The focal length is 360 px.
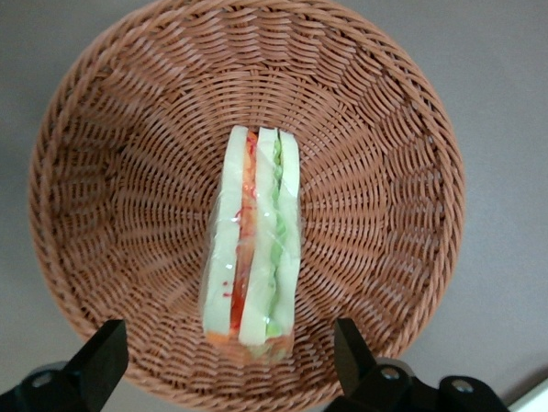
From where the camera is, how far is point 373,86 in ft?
0.786

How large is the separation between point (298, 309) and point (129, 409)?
18.9 centimetres

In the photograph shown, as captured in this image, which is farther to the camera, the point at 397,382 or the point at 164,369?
the point at 164,369

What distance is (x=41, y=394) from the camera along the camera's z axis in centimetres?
9.7

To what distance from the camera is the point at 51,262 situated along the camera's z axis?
0.241m

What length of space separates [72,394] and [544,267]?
0.341m

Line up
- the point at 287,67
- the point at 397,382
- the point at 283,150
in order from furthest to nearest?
the point at 287,67, the point at 283,150, the point at 397,382

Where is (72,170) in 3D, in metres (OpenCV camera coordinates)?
(-0.142, -0.025, 0.249)

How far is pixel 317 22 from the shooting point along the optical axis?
0.222 meters

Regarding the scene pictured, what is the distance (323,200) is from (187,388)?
0.173 meters

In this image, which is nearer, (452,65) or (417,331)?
(417,331)

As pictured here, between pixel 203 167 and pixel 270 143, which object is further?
pixel 203 167

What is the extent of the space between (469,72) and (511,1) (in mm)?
55

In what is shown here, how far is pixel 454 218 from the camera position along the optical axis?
0.778ft

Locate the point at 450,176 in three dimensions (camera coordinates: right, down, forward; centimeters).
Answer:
(11.4, -1.9, 22.9)

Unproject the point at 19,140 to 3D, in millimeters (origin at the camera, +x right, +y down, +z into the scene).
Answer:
(-206, -53, 287)

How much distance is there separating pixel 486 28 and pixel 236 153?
21.0 cm

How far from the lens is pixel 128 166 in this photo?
0.274 metres

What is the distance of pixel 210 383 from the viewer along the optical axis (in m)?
0.268

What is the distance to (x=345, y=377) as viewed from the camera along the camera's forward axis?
126mm

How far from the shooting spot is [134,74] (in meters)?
0.242

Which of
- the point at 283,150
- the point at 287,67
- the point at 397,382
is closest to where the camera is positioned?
the point at 397,382

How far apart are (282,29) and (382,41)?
64mm
